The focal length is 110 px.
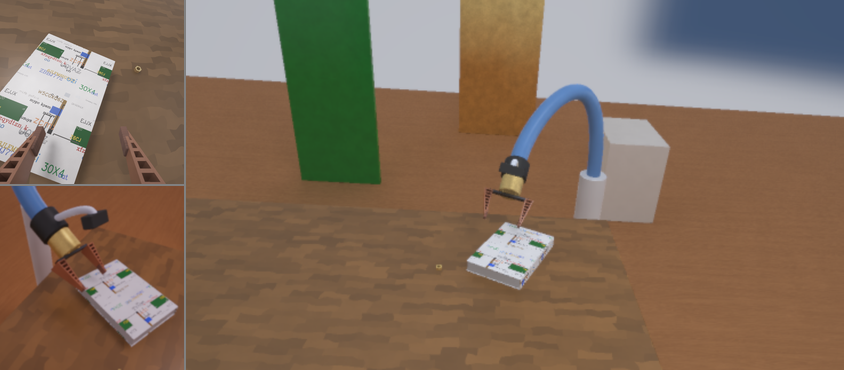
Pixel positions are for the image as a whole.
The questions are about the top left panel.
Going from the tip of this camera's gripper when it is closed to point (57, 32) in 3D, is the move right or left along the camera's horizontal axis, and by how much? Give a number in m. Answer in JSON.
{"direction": "left", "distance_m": 0.067}

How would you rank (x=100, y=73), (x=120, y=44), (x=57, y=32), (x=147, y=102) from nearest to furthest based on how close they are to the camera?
(x=100, y=73), (x=147, y=102), (x=57, y=32), (x=120, y=44)

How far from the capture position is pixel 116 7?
1.087 ft

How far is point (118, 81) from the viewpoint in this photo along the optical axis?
0.740 feet

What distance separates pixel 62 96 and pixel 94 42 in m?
0.163

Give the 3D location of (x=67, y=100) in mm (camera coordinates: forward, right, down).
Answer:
(162, -37, 12)

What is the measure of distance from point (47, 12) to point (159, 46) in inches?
11.82

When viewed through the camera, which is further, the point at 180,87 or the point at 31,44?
the point at 180,87

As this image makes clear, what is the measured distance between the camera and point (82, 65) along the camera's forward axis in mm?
192

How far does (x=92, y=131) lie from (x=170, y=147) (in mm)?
141

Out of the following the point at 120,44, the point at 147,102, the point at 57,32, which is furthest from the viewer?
the point at 120,44

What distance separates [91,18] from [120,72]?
17.1 centimetres

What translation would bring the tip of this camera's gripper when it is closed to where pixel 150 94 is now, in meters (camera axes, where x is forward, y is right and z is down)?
(0.110, 0.131, -0.037)

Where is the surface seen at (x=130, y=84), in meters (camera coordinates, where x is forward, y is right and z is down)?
(0.228, 0.080, -0.015)

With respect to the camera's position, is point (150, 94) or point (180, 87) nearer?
point (150, 94)

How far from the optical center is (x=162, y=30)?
32.9 cm

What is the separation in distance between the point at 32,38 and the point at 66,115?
184mm

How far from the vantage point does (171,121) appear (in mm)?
212

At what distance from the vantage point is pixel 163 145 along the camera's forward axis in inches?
7.49

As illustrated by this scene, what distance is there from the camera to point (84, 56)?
20.0cm

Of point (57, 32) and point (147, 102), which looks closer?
point (147, 102)

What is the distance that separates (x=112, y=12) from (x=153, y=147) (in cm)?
35.4

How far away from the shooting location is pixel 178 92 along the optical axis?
24.4 centimetres

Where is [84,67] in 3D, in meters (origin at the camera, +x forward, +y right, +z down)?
(0.191, -0.013, -0.043)

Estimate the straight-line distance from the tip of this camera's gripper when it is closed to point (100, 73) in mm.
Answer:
107

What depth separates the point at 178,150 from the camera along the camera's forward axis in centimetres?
19.2
